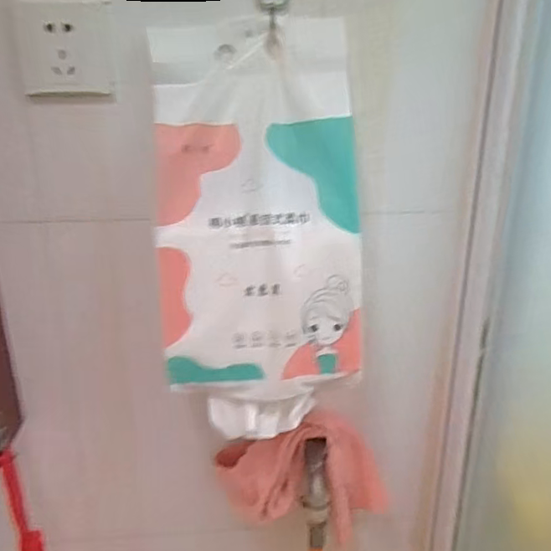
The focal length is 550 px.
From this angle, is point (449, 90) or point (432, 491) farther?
point (432, 491)

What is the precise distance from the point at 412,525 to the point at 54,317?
556 millimetres

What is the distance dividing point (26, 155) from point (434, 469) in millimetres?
632

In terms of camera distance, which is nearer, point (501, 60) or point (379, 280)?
point (501, 60)

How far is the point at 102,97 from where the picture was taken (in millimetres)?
554

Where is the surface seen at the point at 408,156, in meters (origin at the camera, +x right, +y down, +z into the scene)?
(0.147, -0.132, 0.604)

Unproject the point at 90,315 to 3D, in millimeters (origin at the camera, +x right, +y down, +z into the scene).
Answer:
(-215, 46, 635)

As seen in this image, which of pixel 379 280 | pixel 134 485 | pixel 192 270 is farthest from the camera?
pixel 134 485

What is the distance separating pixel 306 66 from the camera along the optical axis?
545 mm

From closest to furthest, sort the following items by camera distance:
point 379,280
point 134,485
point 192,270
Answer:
point 192,270 < point 379,280 < point 134,485

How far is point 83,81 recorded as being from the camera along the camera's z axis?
54.4 centimetres

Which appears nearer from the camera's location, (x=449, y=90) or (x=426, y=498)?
(x=449, y=90)

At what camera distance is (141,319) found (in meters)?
0.639

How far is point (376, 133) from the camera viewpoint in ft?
1.962

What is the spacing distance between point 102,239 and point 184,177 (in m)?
0.150

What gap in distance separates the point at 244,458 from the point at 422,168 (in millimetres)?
394

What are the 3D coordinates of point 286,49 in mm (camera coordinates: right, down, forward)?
(11, -224, 542)

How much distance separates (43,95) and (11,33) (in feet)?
0.197

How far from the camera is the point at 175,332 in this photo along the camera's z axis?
536 mm

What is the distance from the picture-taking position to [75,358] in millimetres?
648

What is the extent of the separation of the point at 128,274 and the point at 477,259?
1.297 feet

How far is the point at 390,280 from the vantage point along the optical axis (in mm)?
647

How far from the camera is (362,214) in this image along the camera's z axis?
624 mm
